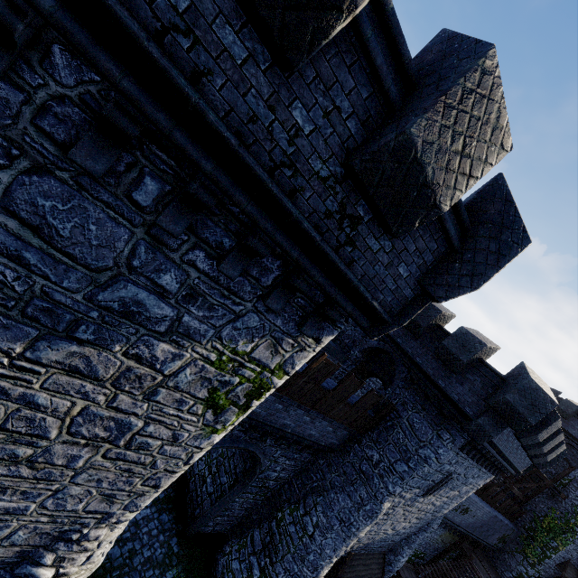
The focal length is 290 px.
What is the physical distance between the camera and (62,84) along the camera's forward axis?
2.75 meters

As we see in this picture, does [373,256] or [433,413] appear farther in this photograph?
[433,413]

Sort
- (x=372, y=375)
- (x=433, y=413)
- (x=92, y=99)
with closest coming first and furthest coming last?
1. (x=92, y=99)
2. (x=433, y=413)
3. (x=372, y=375)

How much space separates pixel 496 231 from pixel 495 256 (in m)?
0.43

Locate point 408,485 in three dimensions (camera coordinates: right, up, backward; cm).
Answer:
(528, -867, -1276)

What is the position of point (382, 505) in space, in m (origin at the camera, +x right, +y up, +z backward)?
(4.15, -9.61, -12.84)

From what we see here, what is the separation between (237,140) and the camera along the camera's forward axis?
3033 millimetres

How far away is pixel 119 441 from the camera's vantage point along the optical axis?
17.6ft

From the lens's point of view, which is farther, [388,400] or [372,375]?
[372,375]

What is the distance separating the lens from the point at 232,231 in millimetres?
4062

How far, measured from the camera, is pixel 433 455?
12383 mm

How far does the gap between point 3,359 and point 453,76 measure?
649cm

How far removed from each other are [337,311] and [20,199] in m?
4.45

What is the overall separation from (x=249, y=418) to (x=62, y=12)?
37.3ft

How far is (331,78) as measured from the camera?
307 cm

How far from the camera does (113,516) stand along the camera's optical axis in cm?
645

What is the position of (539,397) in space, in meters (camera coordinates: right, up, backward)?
(9.38, -4.07, -10.82)

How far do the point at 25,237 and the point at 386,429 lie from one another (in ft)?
49.7

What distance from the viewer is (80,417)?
480cm

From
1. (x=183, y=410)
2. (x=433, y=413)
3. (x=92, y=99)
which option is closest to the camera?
(x=92, y=99)

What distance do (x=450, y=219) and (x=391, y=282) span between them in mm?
1344

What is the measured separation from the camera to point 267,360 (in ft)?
18.5

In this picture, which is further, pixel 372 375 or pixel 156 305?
pixel 372 375
